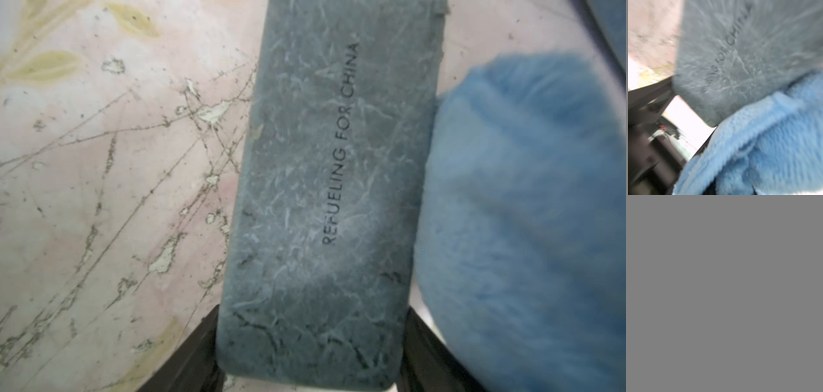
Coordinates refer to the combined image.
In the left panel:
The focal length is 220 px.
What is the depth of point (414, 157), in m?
0.078
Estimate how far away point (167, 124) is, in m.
0.104
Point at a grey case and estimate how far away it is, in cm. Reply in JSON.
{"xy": [298, 190], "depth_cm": 7.4}
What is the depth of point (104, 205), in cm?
10.0
